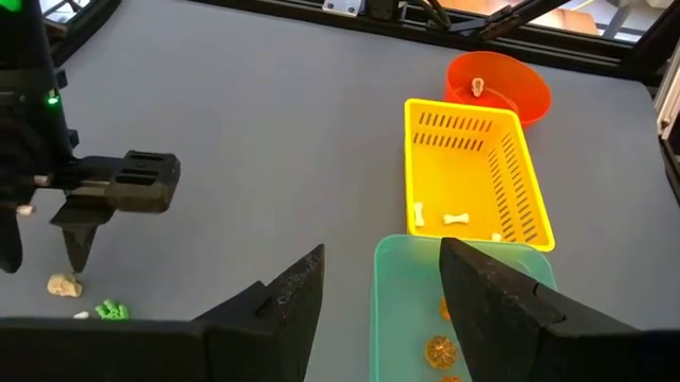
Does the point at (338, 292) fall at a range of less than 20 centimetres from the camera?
no

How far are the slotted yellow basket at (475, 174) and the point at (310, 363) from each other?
roughly 24.4 centimetres

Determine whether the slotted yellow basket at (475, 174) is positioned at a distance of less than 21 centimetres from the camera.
no

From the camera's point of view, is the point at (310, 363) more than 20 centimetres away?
yes

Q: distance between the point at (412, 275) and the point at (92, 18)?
roughly 50.7 centimetres

